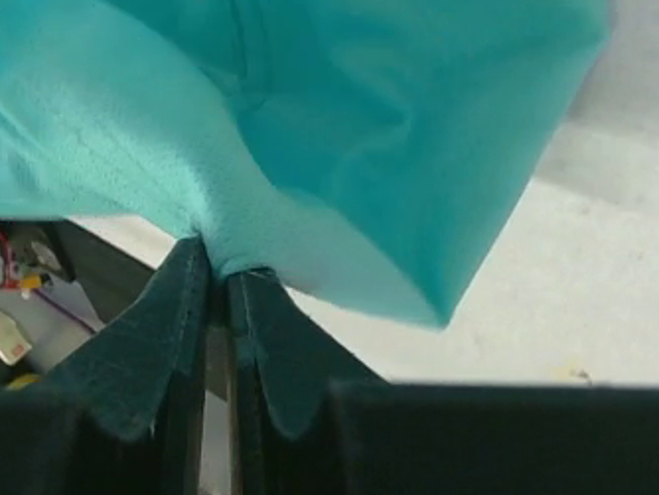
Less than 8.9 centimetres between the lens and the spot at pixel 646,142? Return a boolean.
False
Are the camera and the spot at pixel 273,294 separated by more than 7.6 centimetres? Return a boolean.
True
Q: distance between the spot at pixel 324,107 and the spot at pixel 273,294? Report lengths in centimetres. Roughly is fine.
13
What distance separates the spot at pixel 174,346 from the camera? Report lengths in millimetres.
92
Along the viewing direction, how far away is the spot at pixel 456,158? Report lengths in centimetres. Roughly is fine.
20
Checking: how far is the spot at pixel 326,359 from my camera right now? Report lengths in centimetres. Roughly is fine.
9
